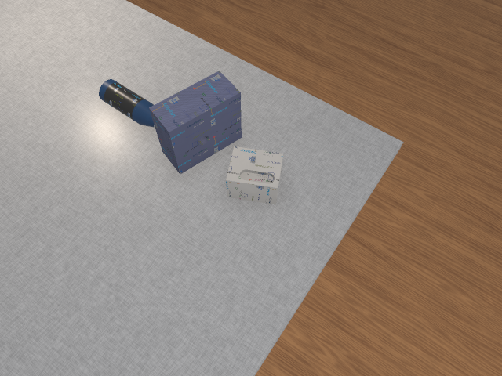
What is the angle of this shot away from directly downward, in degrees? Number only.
30

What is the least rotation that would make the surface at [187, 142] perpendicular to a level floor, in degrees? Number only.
0

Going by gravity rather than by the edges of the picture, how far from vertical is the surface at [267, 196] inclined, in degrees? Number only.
0

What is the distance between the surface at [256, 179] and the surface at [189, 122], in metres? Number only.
0.149

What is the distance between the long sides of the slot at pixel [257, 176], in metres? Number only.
0.022

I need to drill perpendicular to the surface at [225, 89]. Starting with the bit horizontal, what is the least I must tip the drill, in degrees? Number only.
90

